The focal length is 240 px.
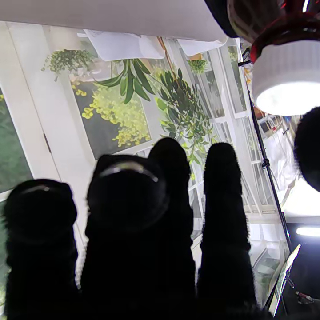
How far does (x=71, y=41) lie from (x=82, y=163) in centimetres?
26.2

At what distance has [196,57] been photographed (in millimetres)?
1054

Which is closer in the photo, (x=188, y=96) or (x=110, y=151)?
(x=110, y=151)

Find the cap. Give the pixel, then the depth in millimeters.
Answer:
[293, 78], 104 millimeters

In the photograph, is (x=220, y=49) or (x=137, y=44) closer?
(x=137, y=44)

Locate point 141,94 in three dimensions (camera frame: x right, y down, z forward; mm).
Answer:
(-53, -183, 672)

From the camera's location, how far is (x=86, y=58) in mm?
536

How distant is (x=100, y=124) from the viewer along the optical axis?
0.557 m

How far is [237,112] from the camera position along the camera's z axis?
1269mm

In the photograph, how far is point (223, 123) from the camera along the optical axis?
1.193m

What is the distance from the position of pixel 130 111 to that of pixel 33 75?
253mm

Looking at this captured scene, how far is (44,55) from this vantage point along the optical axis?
460 millimetres

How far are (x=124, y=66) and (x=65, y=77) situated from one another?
7.37 inches

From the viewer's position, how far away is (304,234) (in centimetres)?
278.2

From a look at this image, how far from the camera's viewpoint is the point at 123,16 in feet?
1.770

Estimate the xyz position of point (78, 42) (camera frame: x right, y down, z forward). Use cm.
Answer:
(-17.9, -25.8, 51.9)

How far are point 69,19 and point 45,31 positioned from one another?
54mm

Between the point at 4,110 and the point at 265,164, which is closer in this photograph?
the point at 4,110
